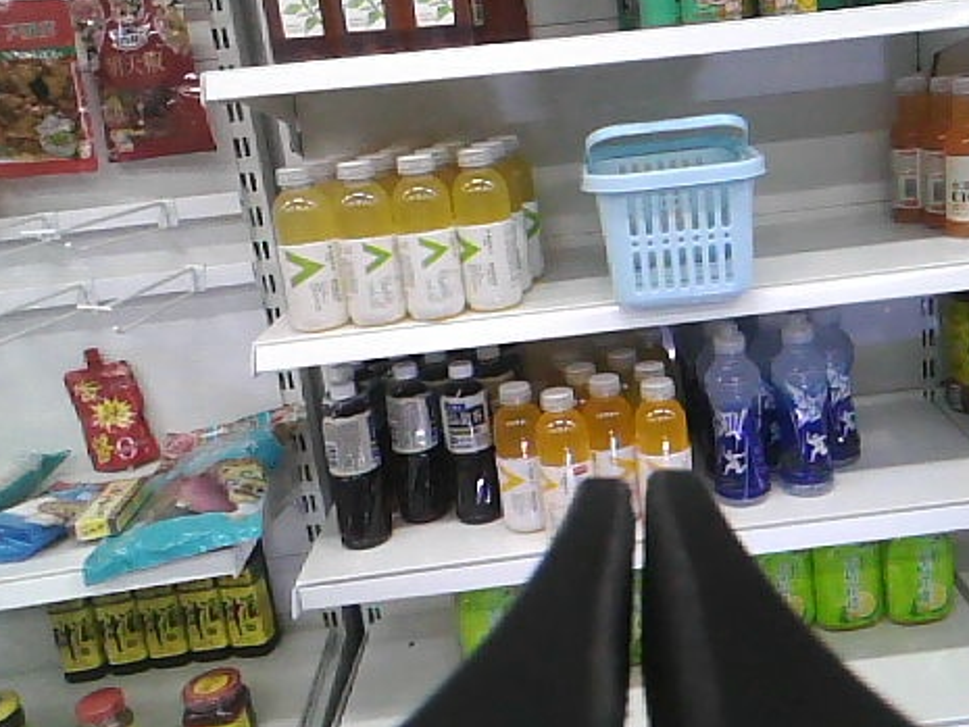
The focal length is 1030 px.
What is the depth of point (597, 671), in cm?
7.7
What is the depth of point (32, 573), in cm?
117.3
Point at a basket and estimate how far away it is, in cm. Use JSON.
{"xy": [674, 236], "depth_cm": 108.5}
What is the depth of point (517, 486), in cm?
124.7
